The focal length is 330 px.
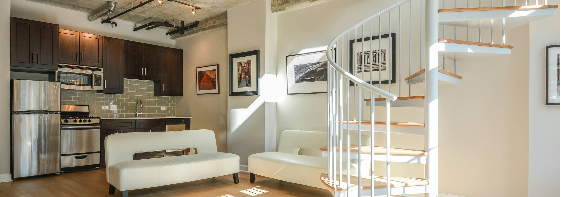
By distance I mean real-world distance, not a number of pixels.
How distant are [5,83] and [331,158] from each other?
4761 mm

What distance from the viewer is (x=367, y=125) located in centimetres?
299

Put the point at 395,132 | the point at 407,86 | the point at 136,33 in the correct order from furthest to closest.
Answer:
the point at 136,33 > the point at 407,86 > the point at 395,132

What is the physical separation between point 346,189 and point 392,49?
7.18 ft

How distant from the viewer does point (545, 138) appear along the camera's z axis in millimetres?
3117

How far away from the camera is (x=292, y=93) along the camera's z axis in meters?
5.18

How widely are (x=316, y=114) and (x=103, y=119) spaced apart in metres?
3.63

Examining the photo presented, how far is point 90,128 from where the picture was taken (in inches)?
216

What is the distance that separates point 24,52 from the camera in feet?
16.0

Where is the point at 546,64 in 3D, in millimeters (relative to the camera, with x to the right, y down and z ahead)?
(2514, -318, 3137)

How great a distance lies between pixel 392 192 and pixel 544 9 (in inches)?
73.2

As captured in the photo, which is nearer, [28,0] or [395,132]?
[395,132]

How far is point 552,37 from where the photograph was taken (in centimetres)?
313

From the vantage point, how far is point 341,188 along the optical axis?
8.45 feet

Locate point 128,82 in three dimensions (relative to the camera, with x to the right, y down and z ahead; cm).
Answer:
(-305, -33, 667)

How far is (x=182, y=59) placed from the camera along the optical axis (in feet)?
23.8

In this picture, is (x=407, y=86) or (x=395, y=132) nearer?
(x=395, y=132)

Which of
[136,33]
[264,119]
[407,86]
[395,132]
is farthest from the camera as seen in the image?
[136,33]

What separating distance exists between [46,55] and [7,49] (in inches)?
19.6

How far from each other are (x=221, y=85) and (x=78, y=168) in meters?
2.72

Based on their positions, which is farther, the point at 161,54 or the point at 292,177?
the point at 161,54

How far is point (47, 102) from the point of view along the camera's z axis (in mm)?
4957

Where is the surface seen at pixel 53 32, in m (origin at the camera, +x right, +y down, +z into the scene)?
(-3.57, -1.03, 5.21)
